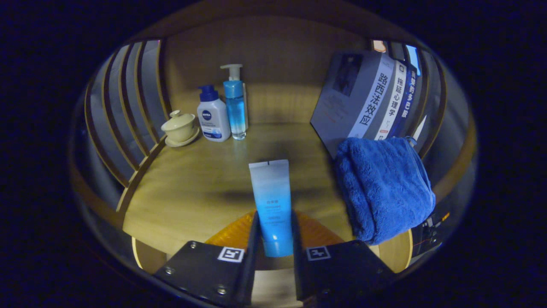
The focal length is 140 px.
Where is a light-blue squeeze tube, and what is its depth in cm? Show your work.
Pixel: (272, 201)
Opposite edges: (256, 210), (291, 207)
Size in the image = √((291 - 256)² + (210 - 207)²) = 35 px
Actual size ≈ 3.3 cm
Depth = focal length · actual size / size in the image = 140 · 3.3 / 35 = 13.2 cm
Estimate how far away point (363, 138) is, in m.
0.186
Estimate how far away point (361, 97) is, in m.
0.171
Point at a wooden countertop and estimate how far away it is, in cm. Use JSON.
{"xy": [197, 188], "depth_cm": 19.1}
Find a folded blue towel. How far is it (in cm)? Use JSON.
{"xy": [384, 188], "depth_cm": 12.6}
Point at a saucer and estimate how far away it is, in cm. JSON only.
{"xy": [184, 143], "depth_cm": 25.8}
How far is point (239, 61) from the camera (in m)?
0.232
